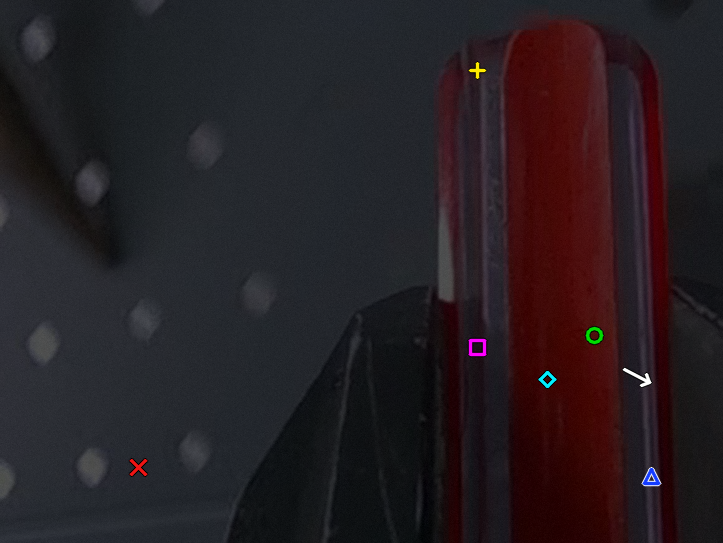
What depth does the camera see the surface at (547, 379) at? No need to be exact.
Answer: 0.09m
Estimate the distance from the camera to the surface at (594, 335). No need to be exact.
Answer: 0.09m
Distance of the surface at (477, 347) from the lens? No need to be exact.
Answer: 0.09m
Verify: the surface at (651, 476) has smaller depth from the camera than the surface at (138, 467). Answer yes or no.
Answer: yes
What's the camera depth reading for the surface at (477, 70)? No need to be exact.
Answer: 0.10m
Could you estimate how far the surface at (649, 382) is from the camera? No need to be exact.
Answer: 0.09m
